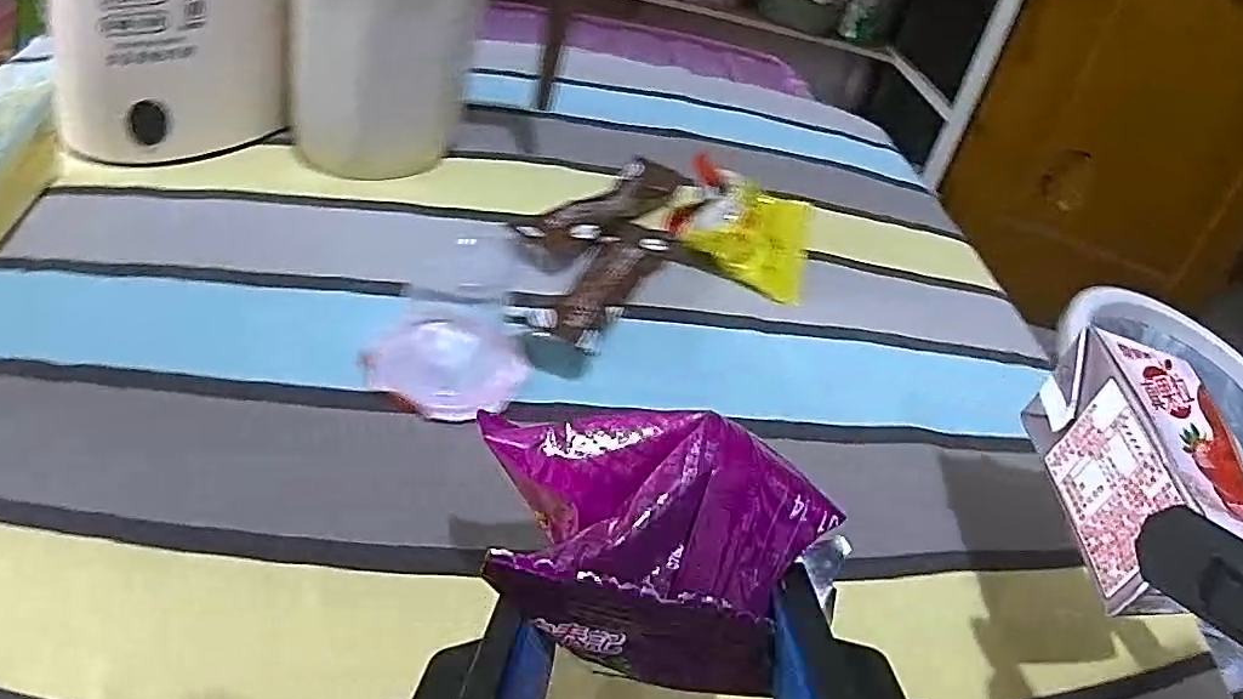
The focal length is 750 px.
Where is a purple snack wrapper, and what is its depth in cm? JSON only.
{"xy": [673, 523], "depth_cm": 10.2}
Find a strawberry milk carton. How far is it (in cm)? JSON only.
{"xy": [1125, 424], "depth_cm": 15.7}
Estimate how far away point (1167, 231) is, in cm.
126.1
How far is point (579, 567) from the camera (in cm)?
9.9
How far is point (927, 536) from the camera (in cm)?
21.6
